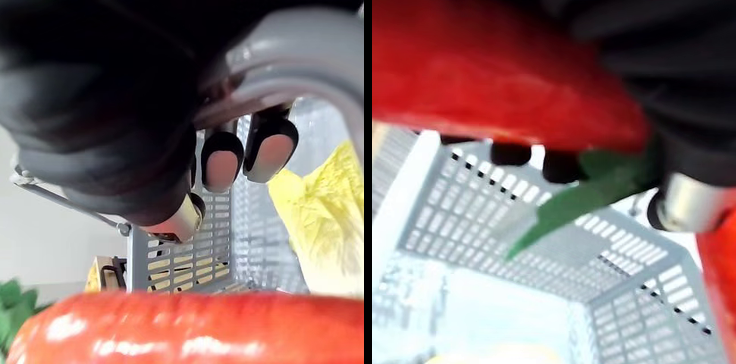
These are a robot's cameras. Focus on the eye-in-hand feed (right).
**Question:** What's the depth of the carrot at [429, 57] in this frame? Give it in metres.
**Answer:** Around 0.062 m.

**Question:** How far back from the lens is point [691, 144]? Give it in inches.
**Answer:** It's about 2.5 in away.

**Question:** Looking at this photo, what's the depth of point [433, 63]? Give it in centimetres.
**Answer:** Looks like 6.3 cm.

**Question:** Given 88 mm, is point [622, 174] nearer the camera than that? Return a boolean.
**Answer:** False

